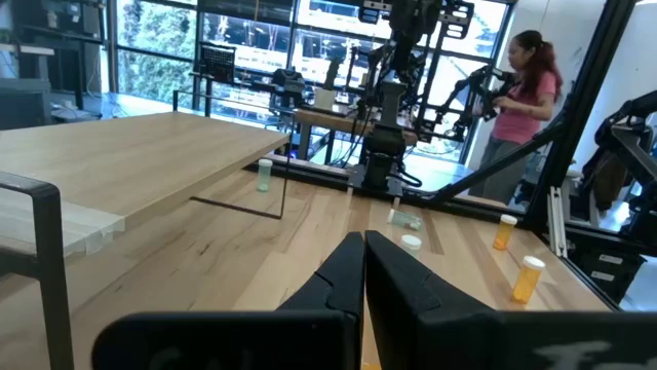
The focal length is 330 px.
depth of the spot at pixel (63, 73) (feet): 11.6
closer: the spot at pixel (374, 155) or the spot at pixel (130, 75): spot at pixel (374, 155)
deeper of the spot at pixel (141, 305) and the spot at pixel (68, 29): spot at pixel (68, 29)
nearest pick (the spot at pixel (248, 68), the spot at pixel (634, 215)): spot at pixel (634, 215)
